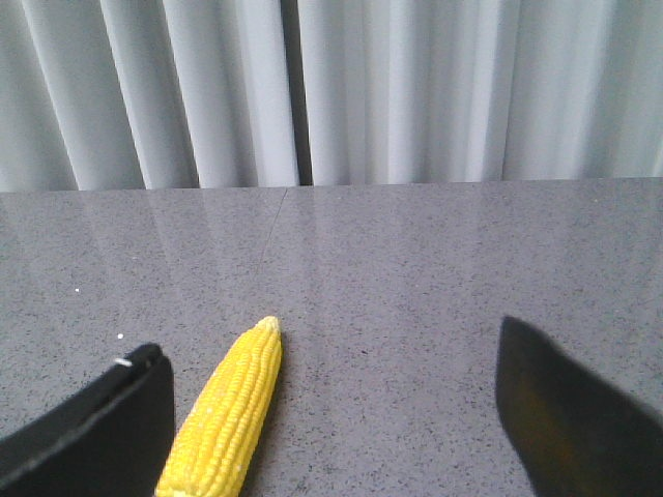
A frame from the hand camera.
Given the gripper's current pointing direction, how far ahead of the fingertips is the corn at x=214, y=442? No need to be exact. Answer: 16 centimeters
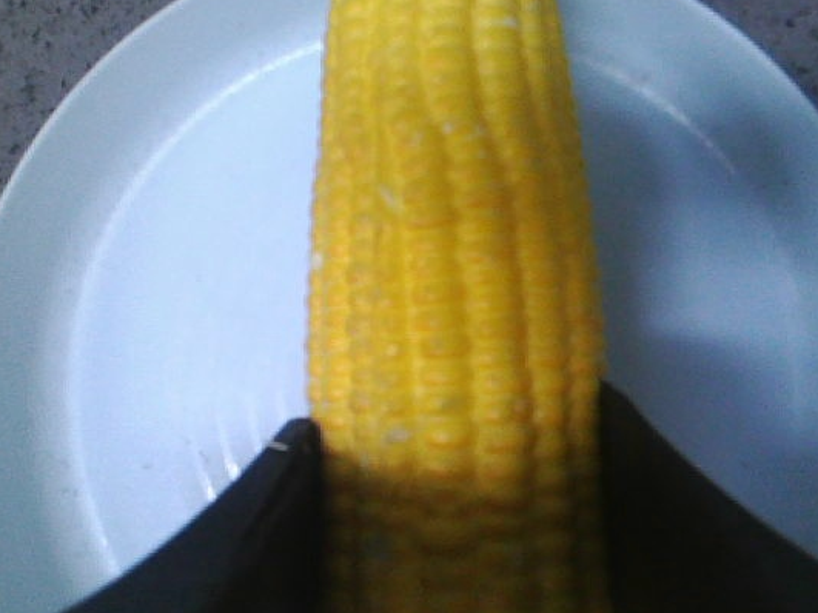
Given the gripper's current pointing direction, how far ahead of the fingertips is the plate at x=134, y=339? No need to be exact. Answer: 6 centimeters
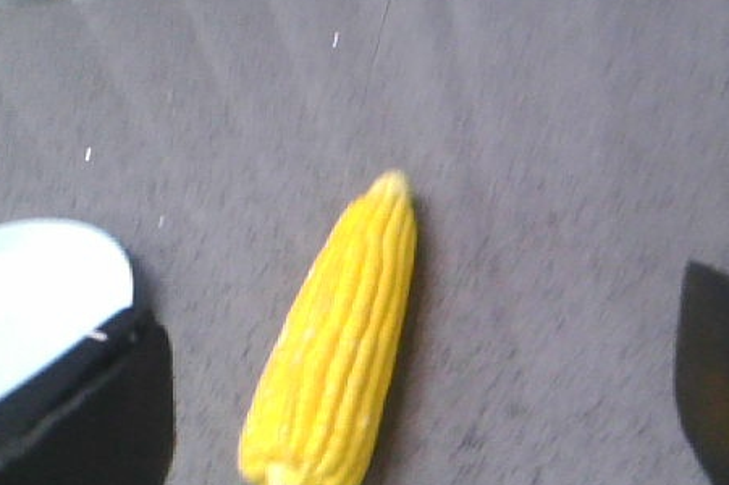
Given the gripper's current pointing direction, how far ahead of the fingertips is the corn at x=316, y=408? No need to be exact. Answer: 15 centimeters
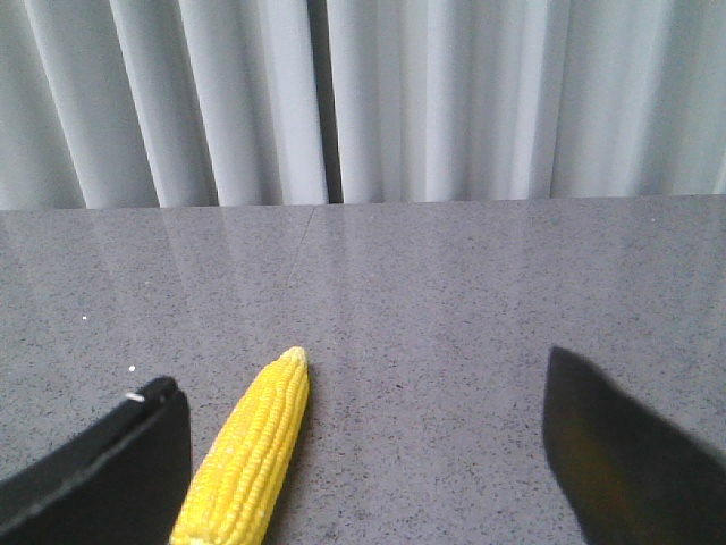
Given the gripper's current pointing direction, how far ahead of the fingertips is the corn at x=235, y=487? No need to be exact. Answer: 15 centimeters
